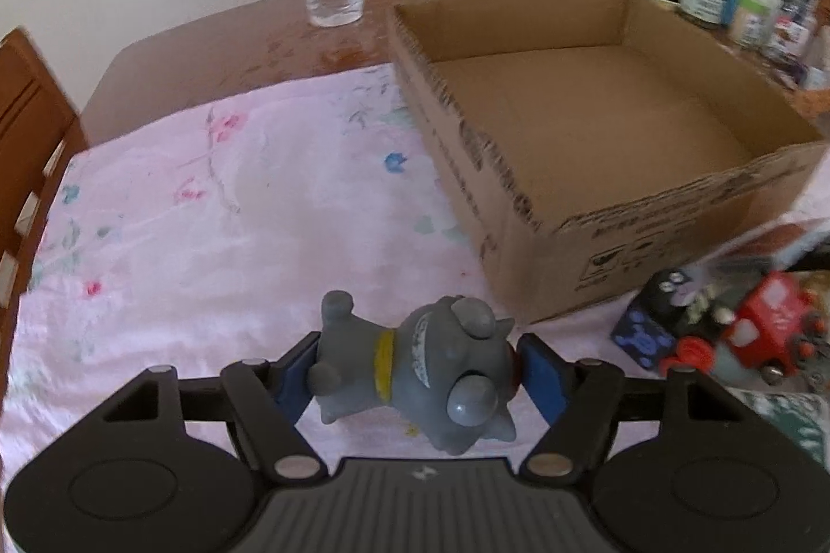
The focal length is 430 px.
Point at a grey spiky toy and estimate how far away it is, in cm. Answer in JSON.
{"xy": [446, 368], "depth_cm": 12.9}
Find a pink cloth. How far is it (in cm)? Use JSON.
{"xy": [196, 243], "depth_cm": 23.4}
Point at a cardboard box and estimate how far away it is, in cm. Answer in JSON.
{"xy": [600, 143], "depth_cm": 26.9}
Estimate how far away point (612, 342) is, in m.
0.194
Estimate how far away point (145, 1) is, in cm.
87.7
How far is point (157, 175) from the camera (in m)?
0.276
